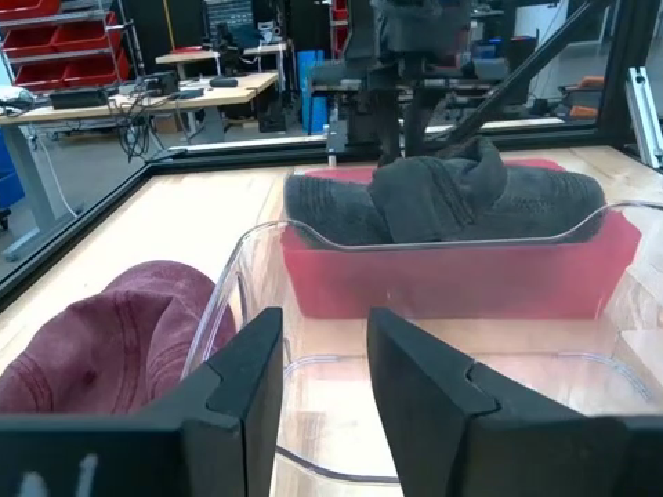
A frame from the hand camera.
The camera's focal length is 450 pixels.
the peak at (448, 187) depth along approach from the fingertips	227 mm
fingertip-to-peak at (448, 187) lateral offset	right: 107 mm
